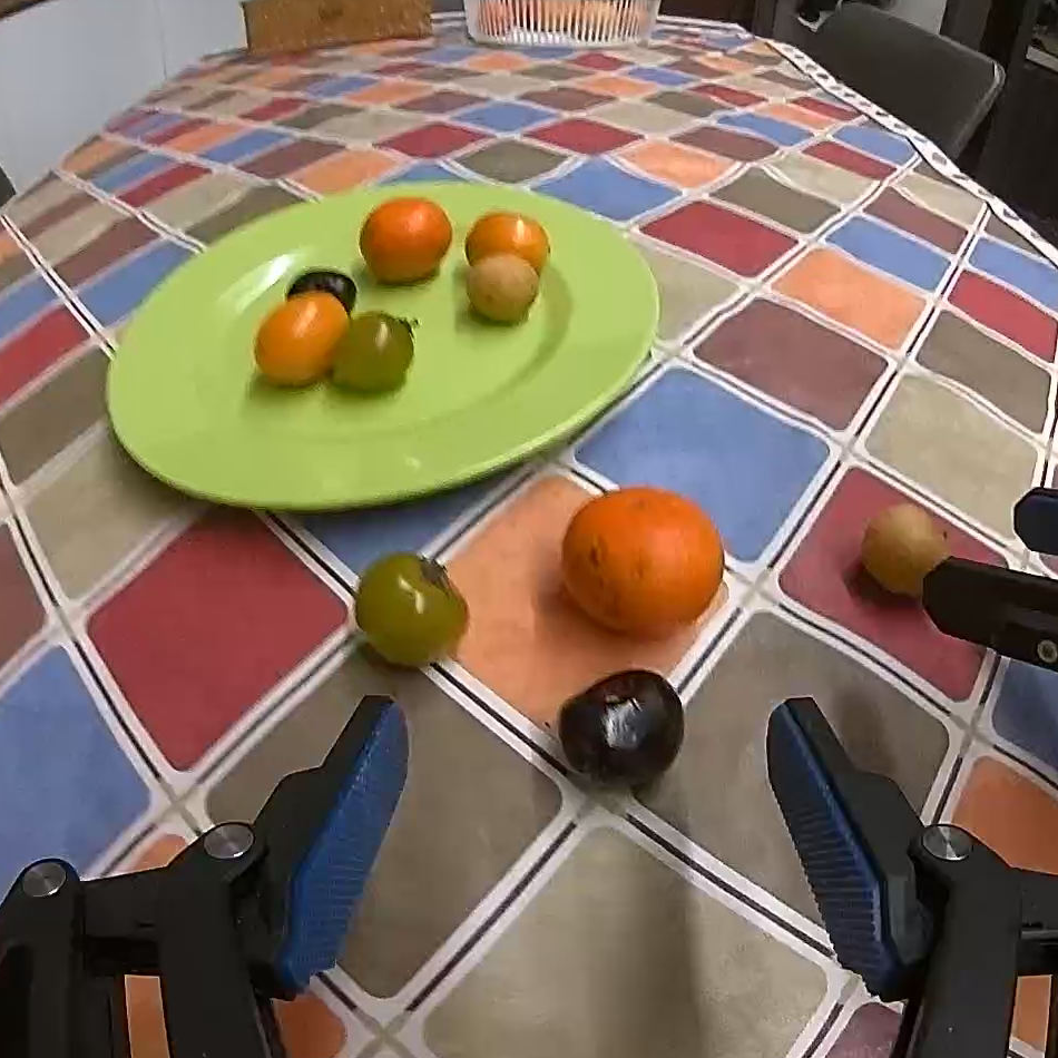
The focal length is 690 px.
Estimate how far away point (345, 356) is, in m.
0.22
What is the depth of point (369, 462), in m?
0.20
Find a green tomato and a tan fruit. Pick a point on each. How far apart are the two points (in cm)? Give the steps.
Green tomato: at (409, 609), depth ≈ 15.8 cm
Tan fruit: at (904, 548), depth ≈ 18.0 cm
Gap in the image plane ≈ 13.3 cm
Depth gap = 18.0 − 15.8 = 2.2 cm
Distance = √(gap in the image plane² + depth gap²) = √(13.3² + 2.2²) = 13.5 cm
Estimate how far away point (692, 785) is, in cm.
15.6
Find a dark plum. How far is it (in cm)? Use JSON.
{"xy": [620, 730], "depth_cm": 14.3}
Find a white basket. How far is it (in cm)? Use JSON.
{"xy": [562, 8], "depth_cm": 63.1}
